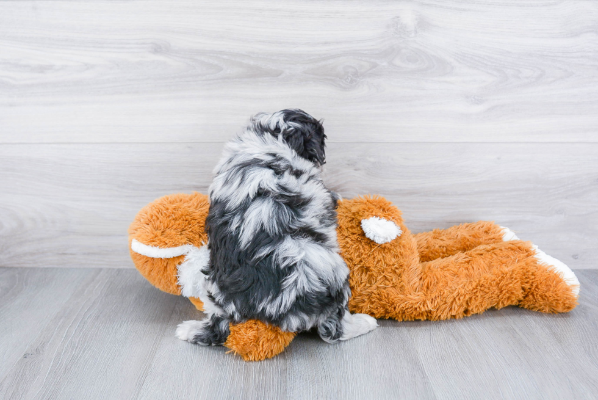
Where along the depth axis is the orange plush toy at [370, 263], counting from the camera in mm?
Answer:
approximately 846 mm
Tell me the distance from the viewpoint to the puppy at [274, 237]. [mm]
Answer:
approximately 747 mm
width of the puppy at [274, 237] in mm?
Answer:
approximately 156 mm
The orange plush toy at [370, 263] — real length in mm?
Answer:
approximately 615 mm
